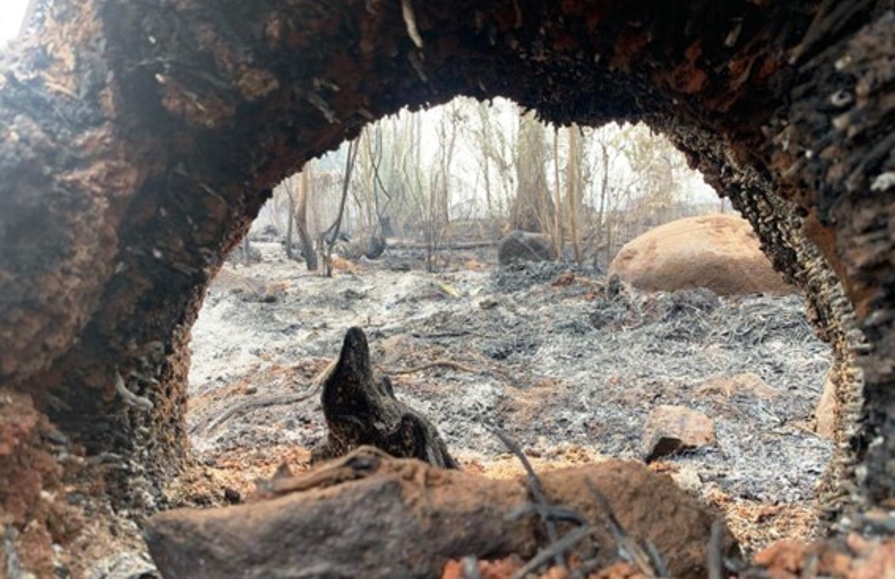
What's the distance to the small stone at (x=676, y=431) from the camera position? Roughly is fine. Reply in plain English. The depth is 3.1 meters.
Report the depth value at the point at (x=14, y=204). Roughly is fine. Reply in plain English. Roughly 1.9 meters.
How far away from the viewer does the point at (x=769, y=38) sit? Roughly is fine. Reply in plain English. 1.9 meters or so.
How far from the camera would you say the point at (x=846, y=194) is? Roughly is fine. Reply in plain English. It's roughly 1.8 meters from the lens.
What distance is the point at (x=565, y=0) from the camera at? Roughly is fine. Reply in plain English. Somewhere near 2.0 meters.
